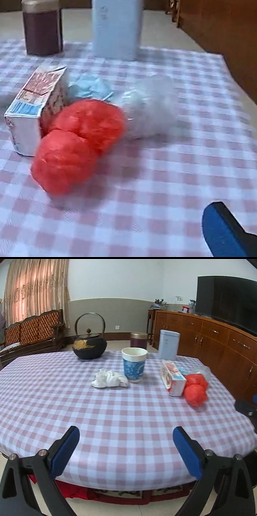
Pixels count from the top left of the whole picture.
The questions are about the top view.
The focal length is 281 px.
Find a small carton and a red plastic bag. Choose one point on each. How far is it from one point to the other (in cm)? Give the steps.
Small carton: pixel (36, 103), depth ~ 26.9 cm
Red plastic bag: pixel (77, 149), depth ~ 22.4 cm
Difference in the image plane ~ 5.9 cm
Depth difference = 26.9 - 22.4 = 4.5 cm
Distance = sqrt(difference in the image plane**2 + depth difference**2) = sqrt(5.9**2 + 4.5**2) = 7.4 cm
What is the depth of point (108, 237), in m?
0.205
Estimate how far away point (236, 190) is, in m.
0.238
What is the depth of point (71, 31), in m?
1.969
